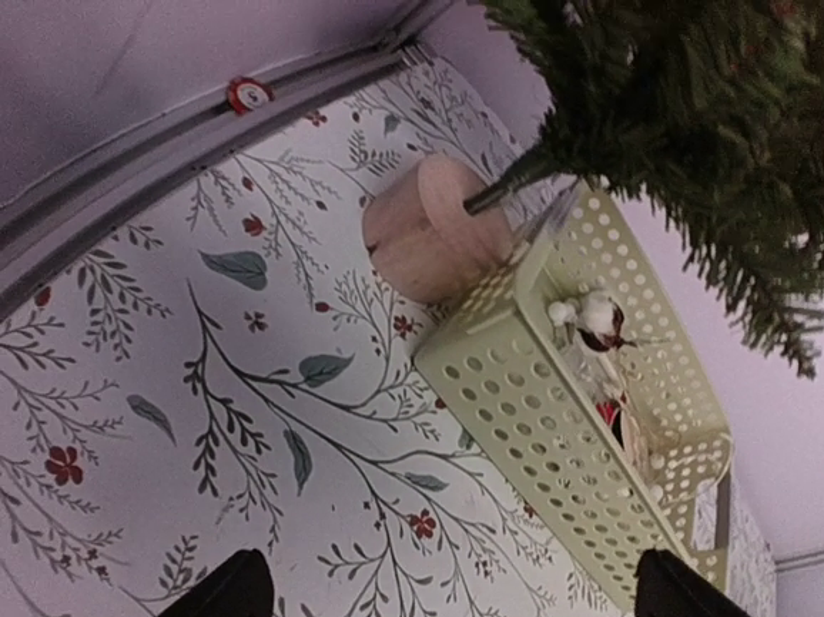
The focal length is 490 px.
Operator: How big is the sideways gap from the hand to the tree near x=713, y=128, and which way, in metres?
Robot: 0.083 metres to the right.
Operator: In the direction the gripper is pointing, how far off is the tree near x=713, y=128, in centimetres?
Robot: ~8.4 centimetres.
